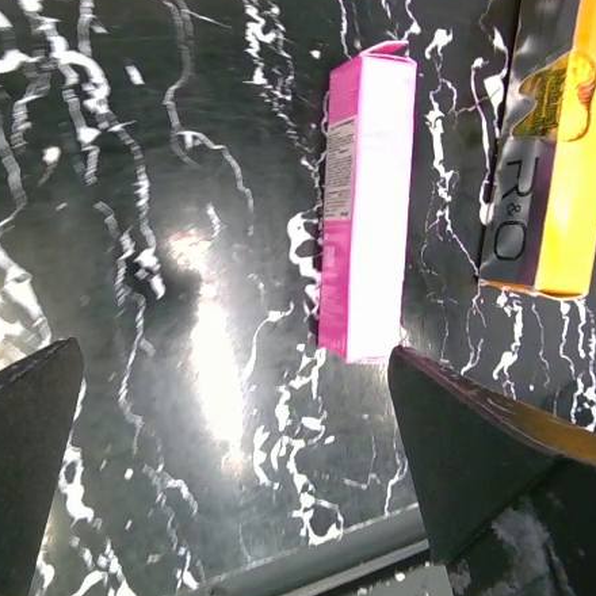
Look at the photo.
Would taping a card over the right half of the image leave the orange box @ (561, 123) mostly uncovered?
No
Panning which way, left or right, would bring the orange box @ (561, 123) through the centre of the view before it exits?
Right
